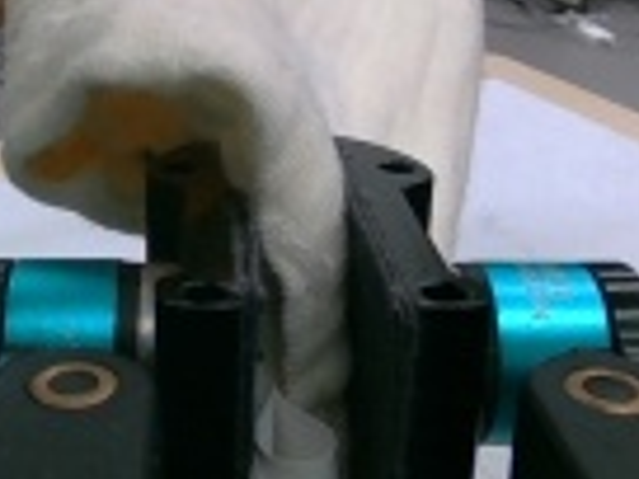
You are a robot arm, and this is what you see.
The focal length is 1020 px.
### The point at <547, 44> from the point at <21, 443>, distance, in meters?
3.16 m.

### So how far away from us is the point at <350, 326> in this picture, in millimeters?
93 mm.

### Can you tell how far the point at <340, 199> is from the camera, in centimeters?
10 cm.

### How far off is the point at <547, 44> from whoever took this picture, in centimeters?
309 cm.

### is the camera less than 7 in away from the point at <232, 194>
Yes.

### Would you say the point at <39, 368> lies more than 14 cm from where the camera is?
No.

